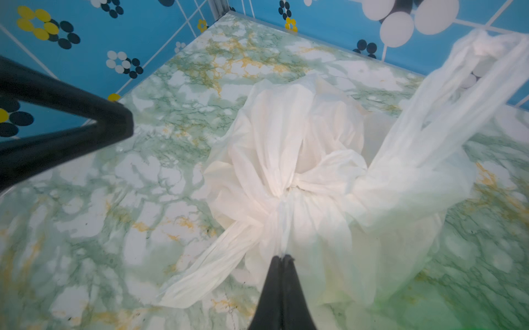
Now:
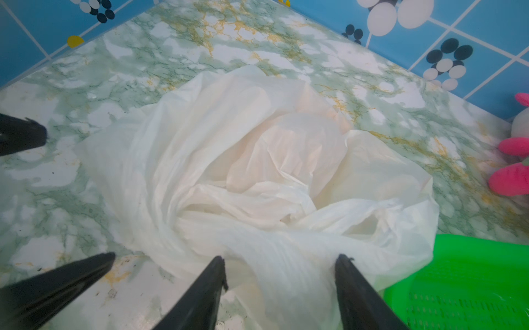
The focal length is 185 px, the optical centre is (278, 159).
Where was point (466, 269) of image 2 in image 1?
out of view
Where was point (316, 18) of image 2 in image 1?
[324, 39]
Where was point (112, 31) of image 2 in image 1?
[138, 86]
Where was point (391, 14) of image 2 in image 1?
[406, 22]
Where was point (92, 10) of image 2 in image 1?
[125, 70]
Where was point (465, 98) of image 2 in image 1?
[519, 105]
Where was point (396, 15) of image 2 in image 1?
[413, 23]
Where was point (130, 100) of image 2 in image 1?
[149, 150]
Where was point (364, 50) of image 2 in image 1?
[379, 65]
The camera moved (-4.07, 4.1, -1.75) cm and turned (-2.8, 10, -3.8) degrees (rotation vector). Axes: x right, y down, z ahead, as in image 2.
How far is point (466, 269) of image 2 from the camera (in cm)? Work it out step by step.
Match in image 1: out of view, so can't triangulate
Depth ≈ 17.7 cm
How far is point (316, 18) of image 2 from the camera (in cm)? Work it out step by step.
Match in image 1: (324, 39)
Lens distortion: small, but non-square pixels can throw off triangulation
Depth ≈ 44.4 cm
